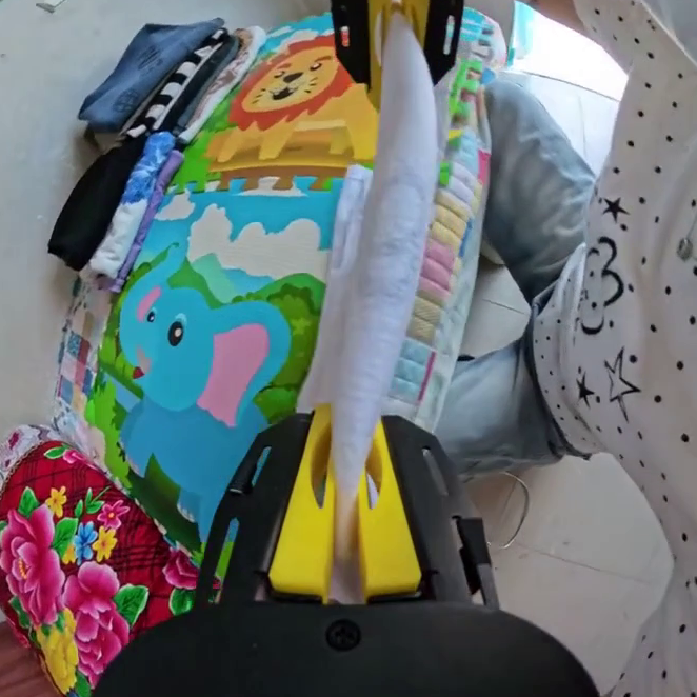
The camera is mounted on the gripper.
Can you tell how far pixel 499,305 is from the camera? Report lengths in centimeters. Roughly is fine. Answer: I'd say 99 cm.
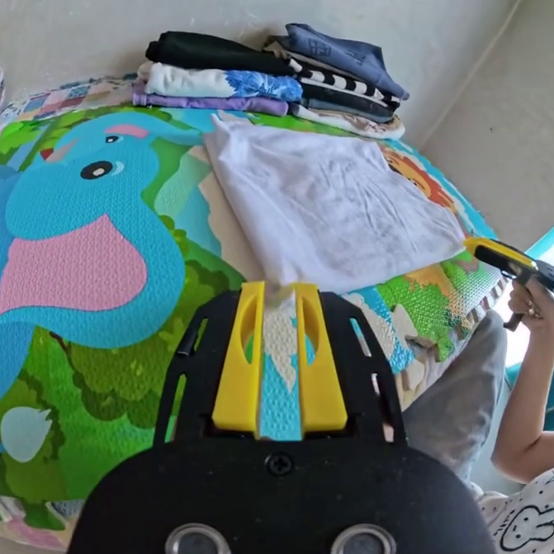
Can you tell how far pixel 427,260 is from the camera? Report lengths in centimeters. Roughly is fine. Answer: I'd say 33 cm.
